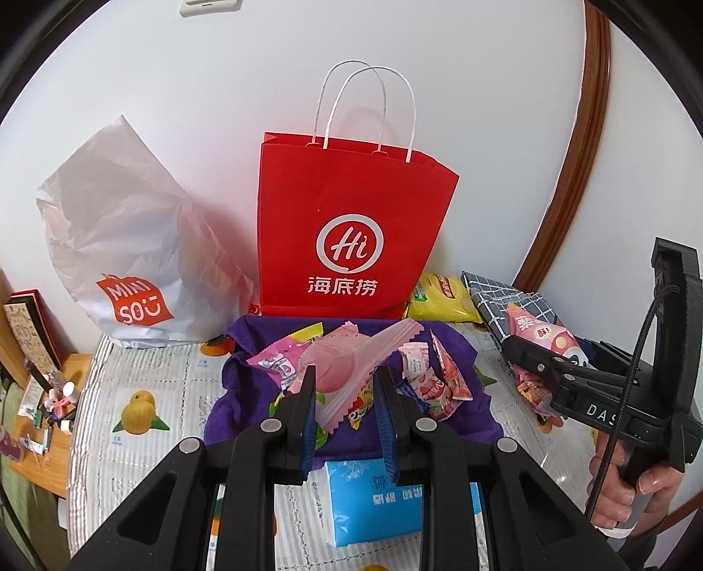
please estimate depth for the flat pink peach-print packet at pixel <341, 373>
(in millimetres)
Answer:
126 millimetres
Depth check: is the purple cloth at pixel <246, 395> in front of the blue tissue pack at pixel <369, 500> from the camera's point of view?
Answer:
no
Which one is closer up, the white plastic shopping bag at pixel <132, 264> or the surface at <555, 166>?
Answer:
the white plastic shopping bag at pixel <132, 264>
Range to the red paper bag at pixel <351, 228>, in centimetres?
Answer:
31.0 centimetres
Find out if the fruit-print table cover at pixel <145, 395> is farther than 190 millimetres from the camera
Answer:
yes
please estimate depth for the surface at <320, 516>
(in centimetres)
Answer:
21.6 centimetres
